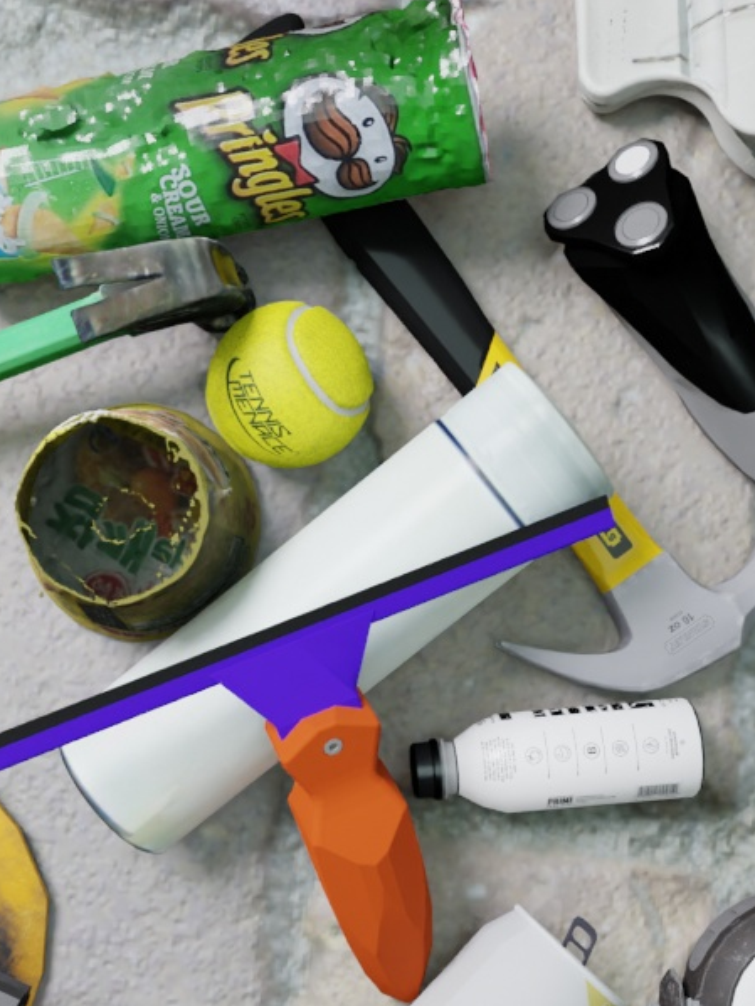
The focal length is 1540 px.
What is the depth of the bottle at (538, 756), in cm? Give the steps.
Edges: (410, 772), (702, 746)
Real span parallel to the image plane: about 11.9 cm
Span in pixels = sqrt((702 - 410)^2 + (772 - 746)^2) = 293 px
Distance = focal length * real span / span in pixels = 1540 * 11.9 / 293 = 62.5 cm
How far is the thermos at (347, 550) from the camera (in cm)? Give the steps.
Edges: (93, 807), (567, 420)
Real span parallel to the image plane: about 23.6 cm
Span in pixels = sqrt((567 - 93)^2 + (807 - 420)^2) = 612 px
Distance = focal length * real span / span in pixels = 1540 * 23.6 / 612 = 59.4 cm
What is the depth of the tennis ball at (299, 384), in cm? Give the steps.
Edges: (204, 384), (374, 384)
Real span parallel to the image plane: about 6.7 cm
Span in pixels = 374 - 204 = 170 px
Distance = focal length * real span / span in pixels = 1540 * 6.7 / 170 = 60.7 cm
